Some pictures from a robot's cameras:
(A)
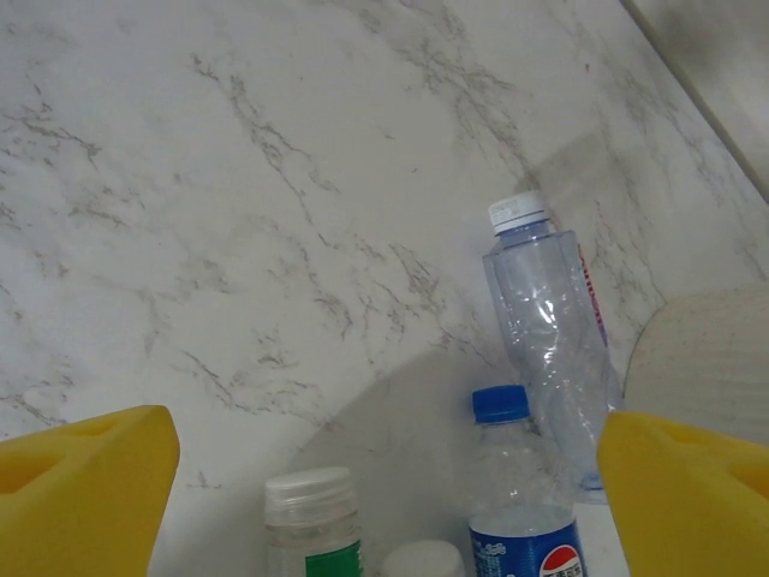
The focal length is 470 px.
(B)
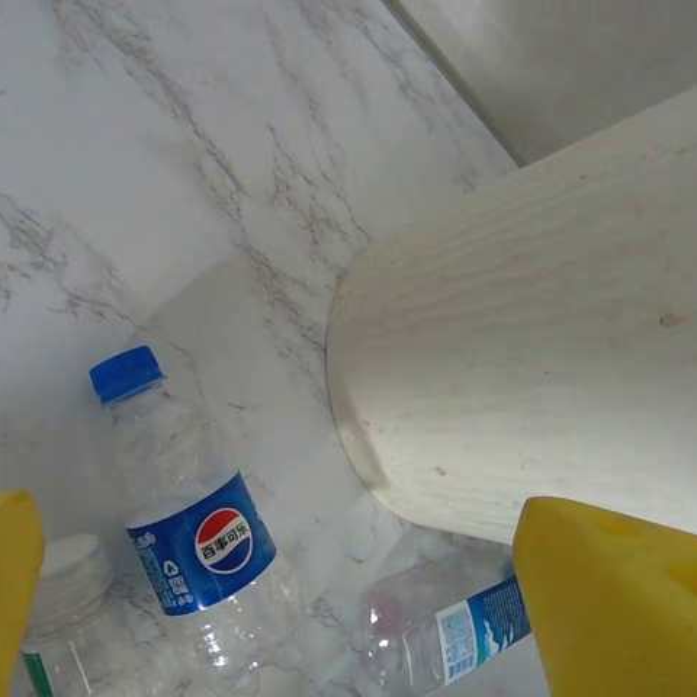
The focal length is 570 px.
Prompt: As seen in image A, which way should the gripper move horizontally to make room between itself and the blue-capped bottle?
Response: left

